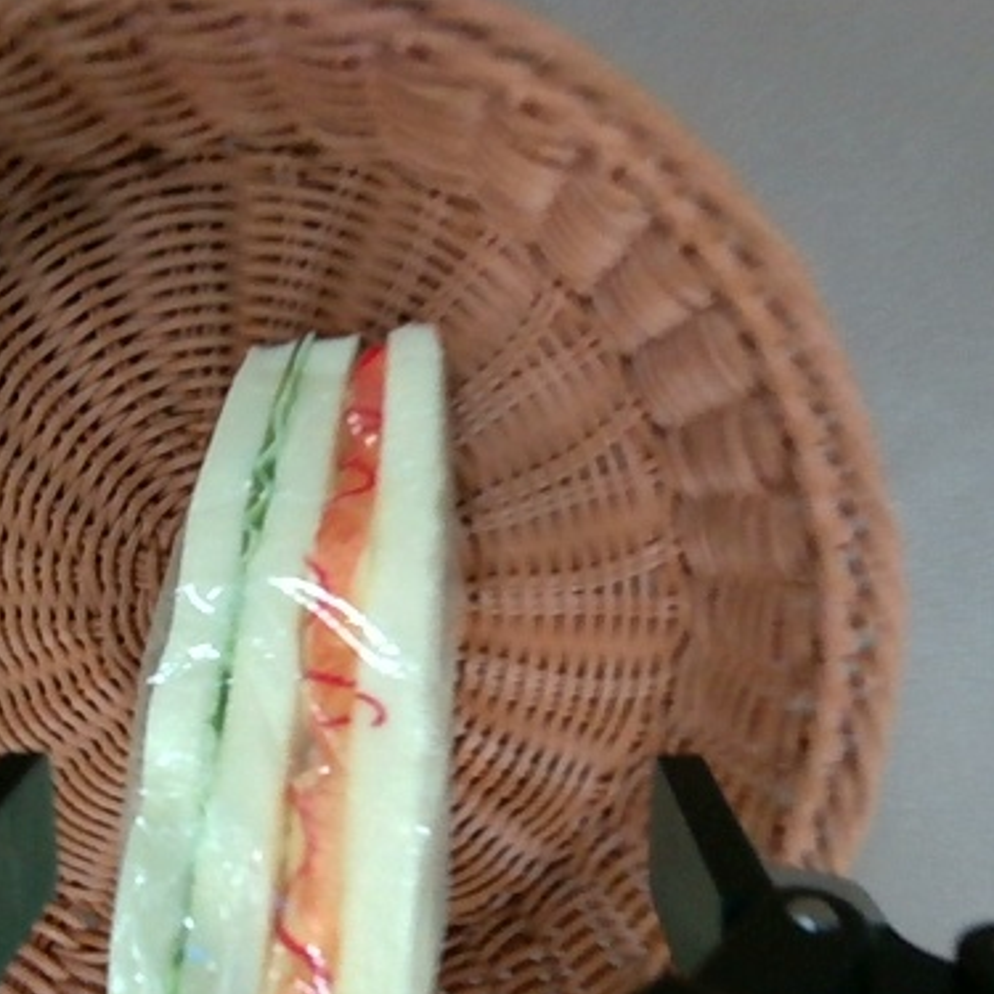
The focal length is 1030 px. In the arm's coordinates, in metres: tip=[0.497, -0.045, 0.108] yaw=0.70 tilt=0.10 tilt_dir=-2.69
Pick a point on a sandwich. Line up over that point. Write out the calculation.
Sandwich: at (298, 701)
Going straight down, the gripper lands at: (387, 747)
Gap right in the image ≈ -0.016 m
Gap up in the image ≈ 0.007 m
Image right, in the arm's axes = (cos(yaw), sin(yaw)) = (cos(0.70), sin(0.70)) = (0.765, 0.644)
Image up, in the arm's axes = (-sin(yaw), cos(yaw)) = (-0.644, 0.765)
Move = gap right × image right + gap up × image up = -0.016 × (0.765, 0.644) + 0.007 × (-0.644, 0.765) = (-0.017, -0.005) m
New position = tip + move = (0.497, -0.045) + (-0.017, -0.005) = (0.480, -0.050) m
Distance to move = √((-0.017)² + (-0.005)²) = 0.018 m
Already lined up (within 0.02 m)? 0.018 < 0.02, so yes
